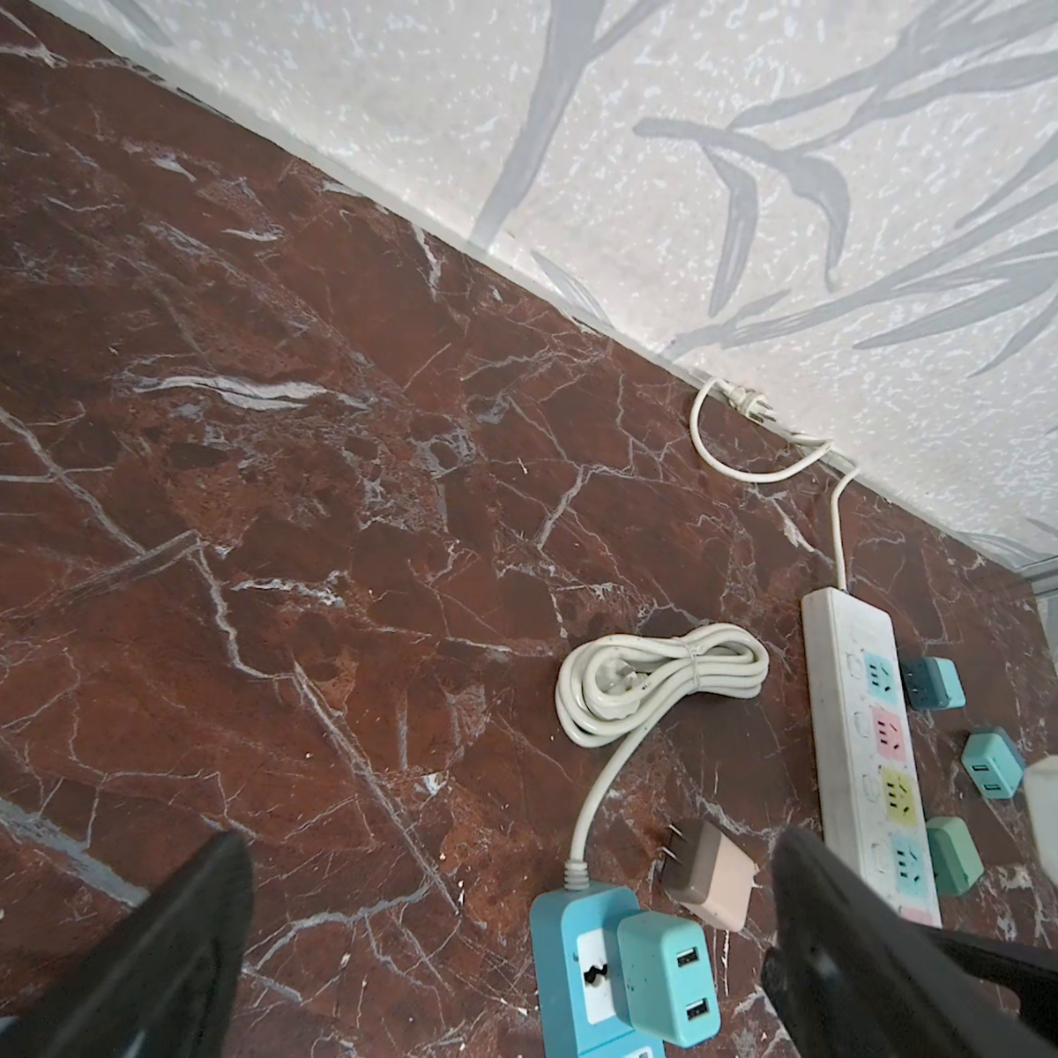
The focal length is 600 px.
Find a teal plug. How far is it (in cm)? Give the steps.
Pixel: (666, 975)
Endpoints: (624, 985), (711, 973)
Span in pixels = √((711 − 624)² + (985 − 973)²) = 88 px
True span ≈ 4.0 cm
Distance = focal length × true span ÷ span in pixels = 600 × 4.0 ÷ 88 = 27.3 cm
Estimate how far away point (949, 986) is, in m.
0.06
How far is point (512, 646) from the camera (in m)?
0.36
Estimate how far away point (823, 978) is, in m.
0.08
